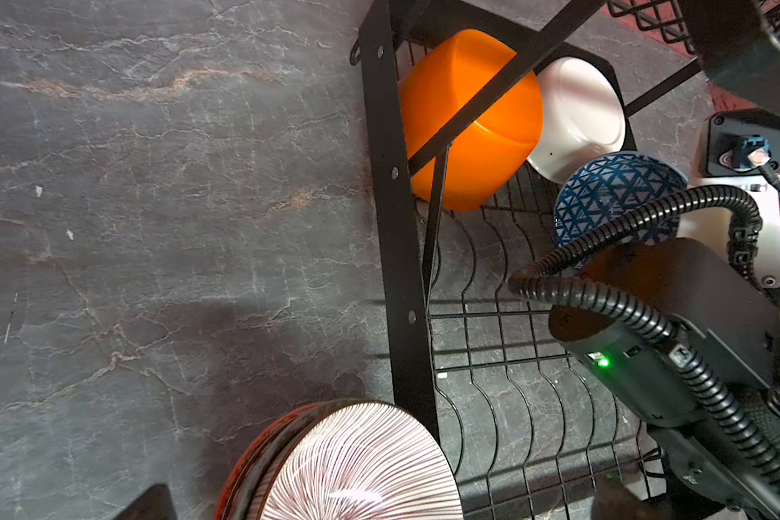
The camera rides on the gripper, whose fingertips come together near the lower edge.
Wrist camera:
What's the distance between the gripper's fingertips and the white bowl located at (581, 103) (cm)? Around 38.9 cm to the white bowl located at (581, 103).
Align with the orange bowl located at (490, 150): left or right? Looks like right.
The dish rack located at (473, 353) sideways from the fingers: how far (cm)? Roughly 7.3 cm right for the dish rack located at (473, 353).
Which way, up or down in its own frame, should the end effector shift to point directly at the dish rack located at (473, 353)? In gripper coordinates, the vertical direction toward the dish rack located at (473, 353) is down.
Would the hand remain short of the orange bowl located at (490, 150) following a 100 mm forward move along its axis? Yes
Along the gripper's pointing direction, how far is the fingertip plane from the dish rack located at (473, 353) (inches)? The dish rack located at (473, 353) is 8.4 in ahead.
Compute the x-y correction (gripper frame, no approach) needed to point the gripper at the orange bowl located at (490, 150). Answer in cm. In the end effector's frame, pointing the fingers straight at the orange bowl located at (490, 150) calls for a shift of 7.4 cm right and 2.2 cm up.
